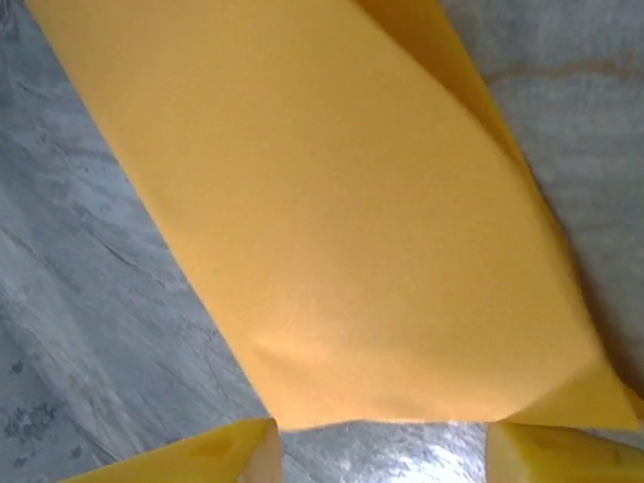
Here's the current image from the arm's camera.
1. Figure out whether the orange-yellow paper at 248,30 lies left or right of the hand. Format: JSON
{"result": "left"}
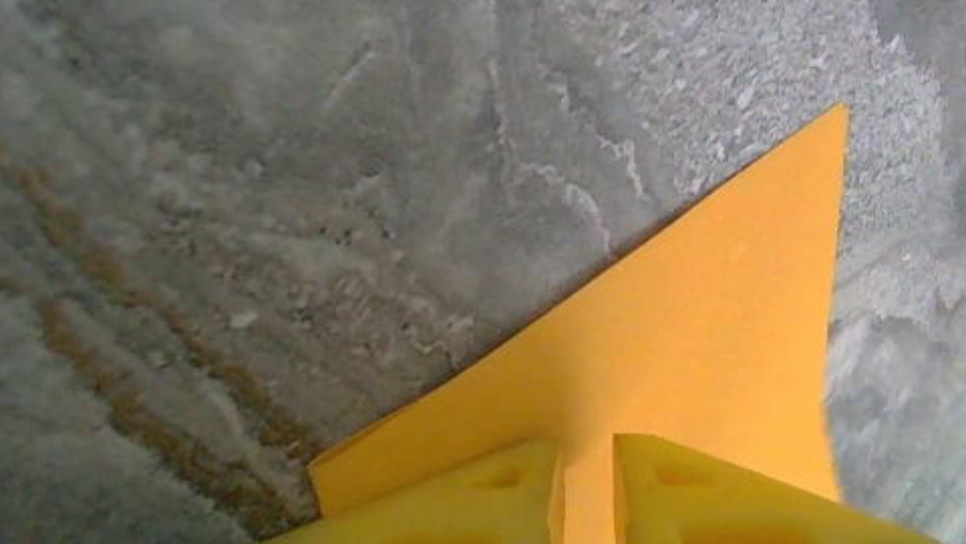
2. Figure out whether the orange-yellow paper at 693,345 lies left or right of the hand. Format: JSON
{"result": "right"}
